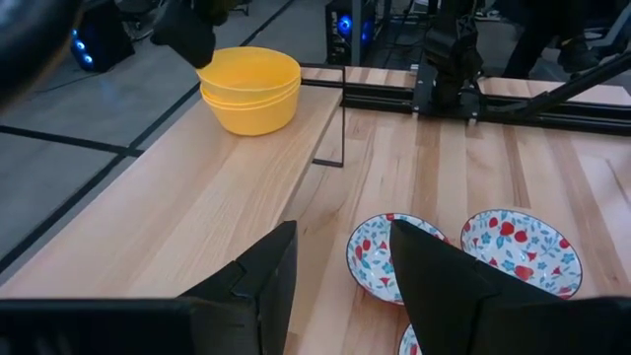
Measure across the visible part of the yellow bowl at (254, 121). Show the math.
Physical size ≈ 9.0 cm
Edge pixels: (217, 118), (295, 108)
Size in pixels = √((295 - 217)² + (118 - 108)²) = 79 px
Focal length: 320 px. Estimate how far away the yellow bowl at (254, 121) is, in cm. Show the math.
Distance from the camera = focal length × physical size / size in pixels = 320 × 9.0 / 79 = 36.5 cm
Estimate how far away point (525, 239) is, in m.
0.390
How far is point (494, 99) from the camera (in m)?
0.634
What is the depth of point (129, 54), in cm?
314.9
